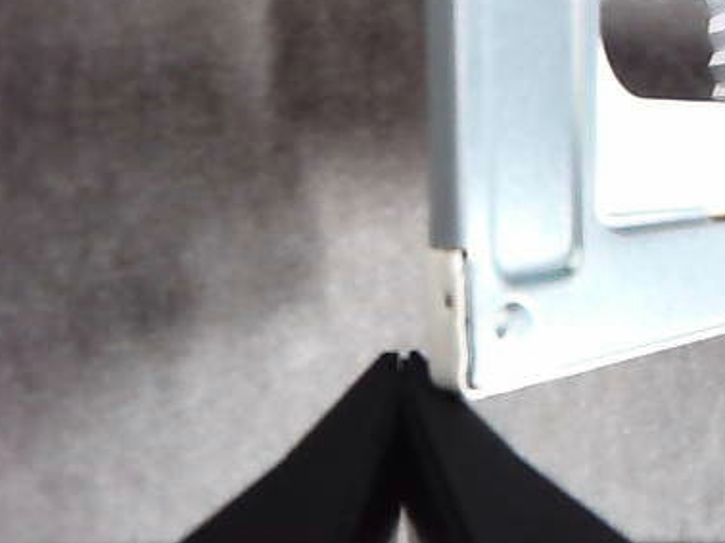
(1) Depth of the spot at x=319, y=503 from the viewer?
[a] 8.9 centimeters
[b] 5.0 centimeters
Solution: a
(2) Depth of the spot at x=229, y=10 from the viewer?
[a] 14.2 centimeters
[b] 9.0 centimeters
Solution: a
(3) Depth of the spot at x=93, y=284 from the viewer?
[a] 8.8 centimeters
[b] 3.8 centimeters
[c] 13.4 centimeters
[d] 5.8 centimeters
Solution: c
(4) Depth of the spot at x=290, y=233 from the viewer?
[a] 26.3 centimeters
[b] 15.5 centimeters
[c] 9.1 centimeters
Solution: b
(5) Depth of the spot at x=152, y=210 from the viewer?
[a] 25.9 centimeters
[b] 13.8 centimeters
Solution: b
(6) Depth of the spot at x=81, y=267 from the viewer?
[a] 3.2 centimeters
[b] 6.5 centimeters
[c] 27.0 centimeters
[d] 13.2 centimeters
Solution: d
